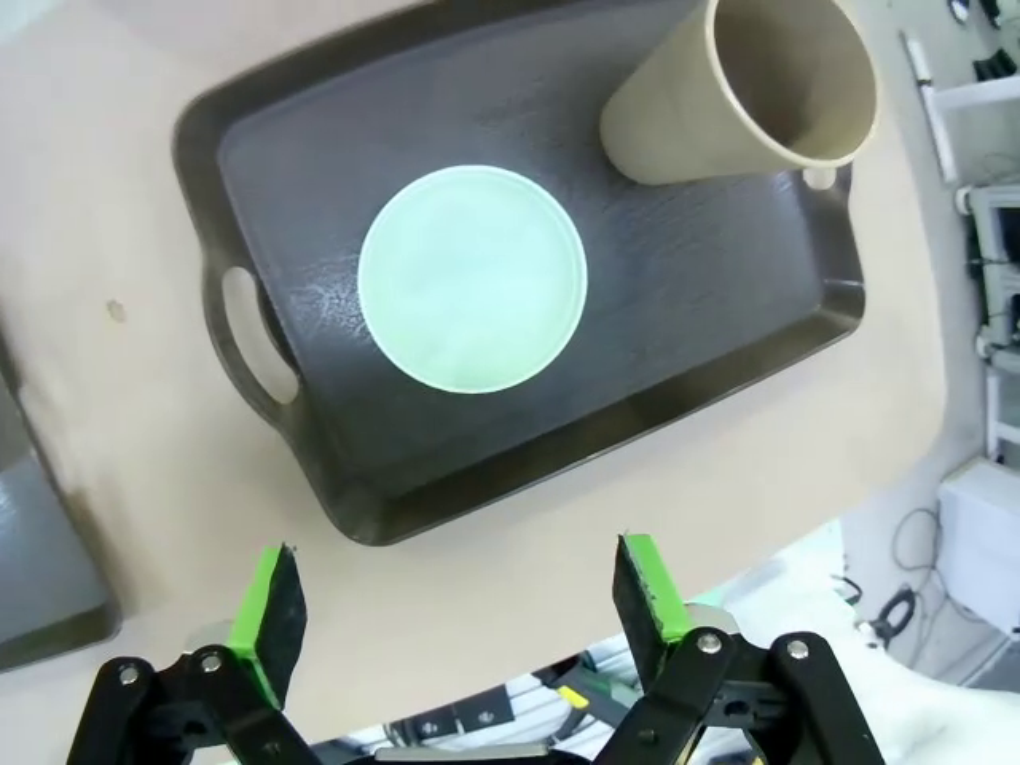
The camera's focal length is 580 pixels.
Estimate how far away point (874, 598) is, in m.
1.65
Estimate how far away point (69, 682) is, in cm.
35.1
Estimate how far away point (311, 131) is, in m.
0.30
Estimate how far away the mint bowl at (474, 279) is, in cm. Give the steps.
Real span ≈ 11.4 cm
Edges: (357, 280), (587, 280)
Span in pixels = 587 − 357 = 230 px
Depth = focal length × real span / span in pixels = 580 × 11.4 / 230 = 28.7 cm
